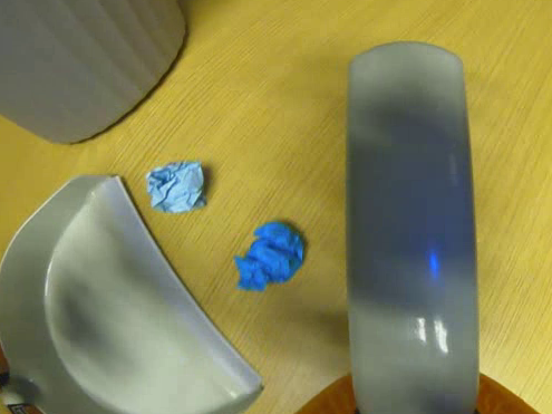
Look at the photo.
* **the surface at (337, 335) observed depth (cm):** 21.2
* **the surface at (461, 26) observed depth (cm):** 26.6
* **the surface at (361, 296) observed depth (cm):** 9.6
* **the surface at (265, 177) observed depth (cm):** 25.1
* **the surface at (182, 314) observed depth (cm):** 23.5
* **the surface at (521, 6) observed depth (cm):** 26.7
